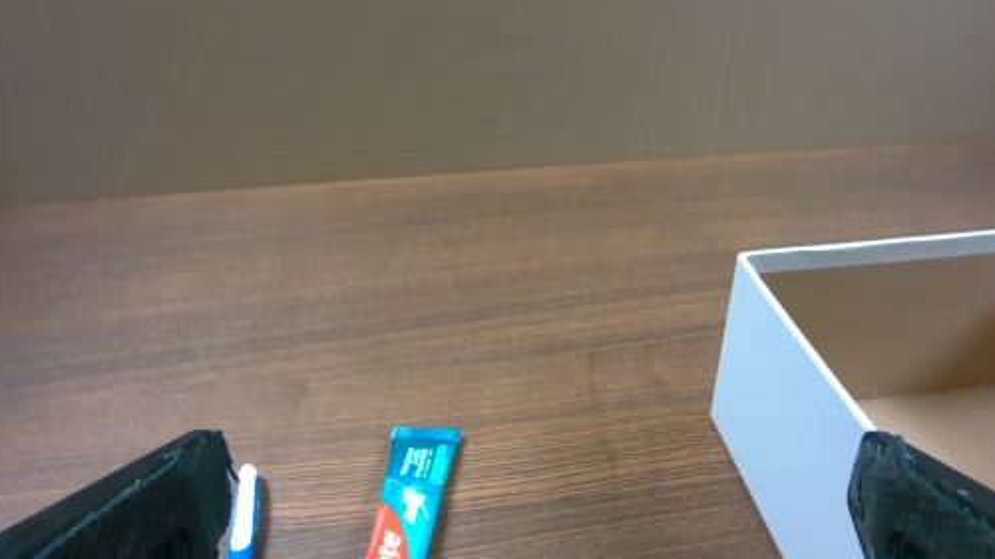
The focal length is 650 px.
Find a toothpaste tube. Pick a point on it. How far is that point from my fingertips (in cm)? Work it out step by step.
Where the fingertips would meet: pixel (537, 463), depth ≈ 9.5 cm
Toothpaste tube: pixel (426, 448), depth ≈ 31.5 cm
Forward = object depth - fingertip depth = 31.5 - 9.5 = 22.0 cm
Right of the fingertips ≈ -5.6 cm
Down from the fingertips ≈ 7.1 cm
Distance = √(forward² + right² + down²) = √(22.0² + (-5.6)² + 7.1²) = 23.8 cm
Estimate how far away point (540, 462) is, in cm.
31.7
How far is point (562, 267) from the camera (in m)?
0.472
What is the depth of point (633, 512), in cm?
29.2
